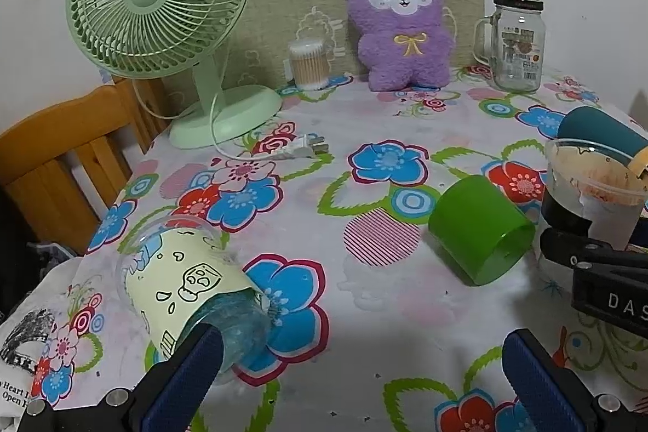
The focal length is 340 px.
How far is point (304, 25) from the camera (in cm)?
45.5
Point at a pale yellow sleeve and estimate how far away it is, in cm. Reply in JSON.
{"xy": [193, 286], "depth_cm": 14.0}
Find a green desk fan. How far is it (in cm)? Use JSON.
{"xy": [160, 6], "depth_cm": 23.5}
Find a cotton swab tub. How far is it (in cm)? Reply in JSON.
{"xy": [309, 64], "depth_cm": 45.3}
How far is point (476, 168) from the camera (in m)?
0.29
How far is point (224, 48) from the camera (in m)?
0.45
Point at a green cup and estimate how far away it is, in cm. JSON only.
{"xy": [481, 228], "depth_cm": 17.5}
